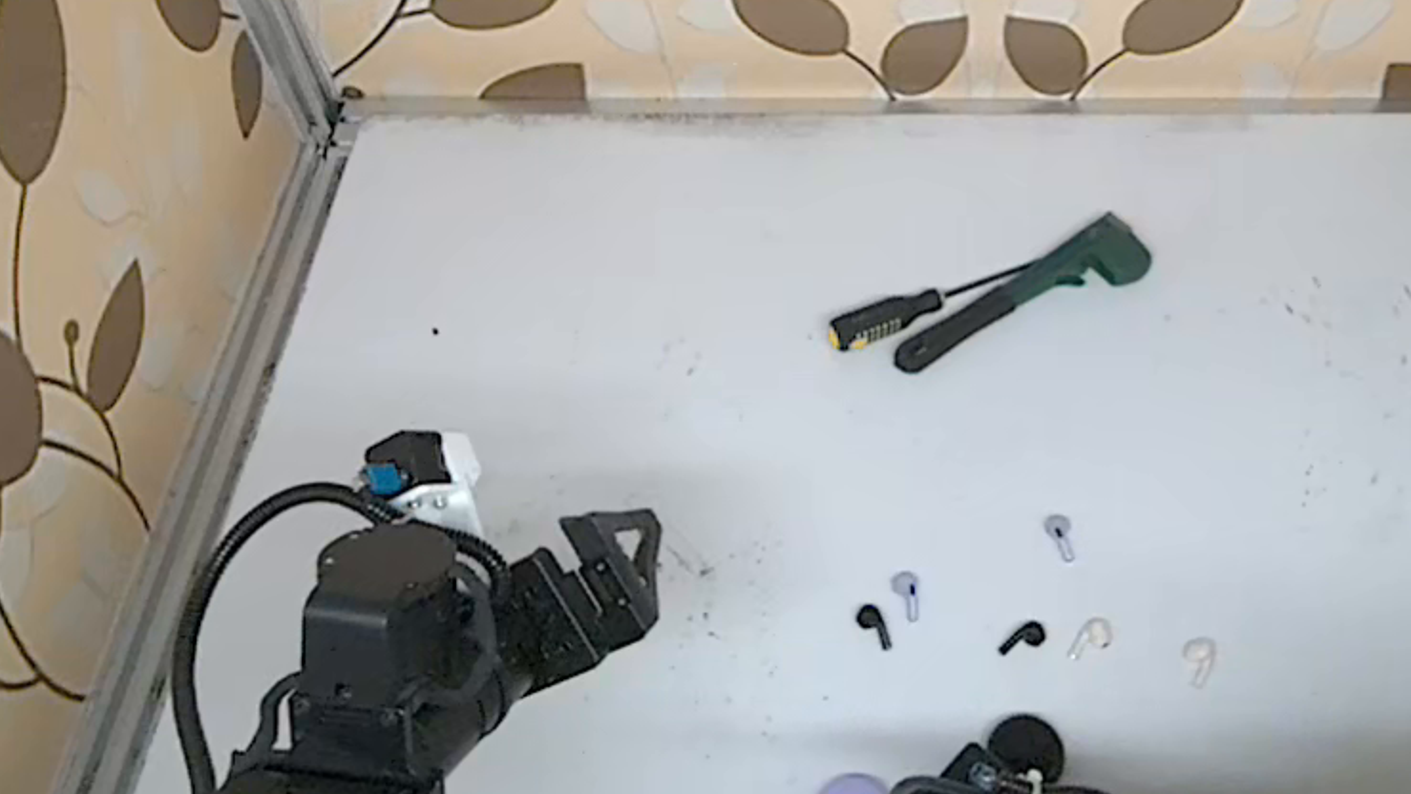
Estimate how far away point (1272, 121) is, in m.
1.223
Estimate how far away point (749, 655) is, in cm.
92.1
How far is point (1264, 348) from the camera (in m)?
1.076
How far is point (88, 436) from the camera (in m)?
0.944
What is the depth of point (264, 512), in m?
0.696
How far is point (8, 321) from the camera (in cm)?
86.3
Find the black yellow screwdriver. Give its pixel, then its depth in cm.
(848, 333), 105.1 cm
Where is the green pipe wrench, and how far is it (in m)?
(1110, 250), 1.109 m
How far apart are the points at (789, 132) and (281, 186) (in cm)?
45.0
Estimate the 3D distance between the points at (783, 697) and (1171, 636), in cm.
25.3
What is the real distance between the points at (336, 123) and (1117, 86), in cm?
69.7
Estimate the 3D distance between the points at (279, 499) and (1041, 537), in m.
0.494
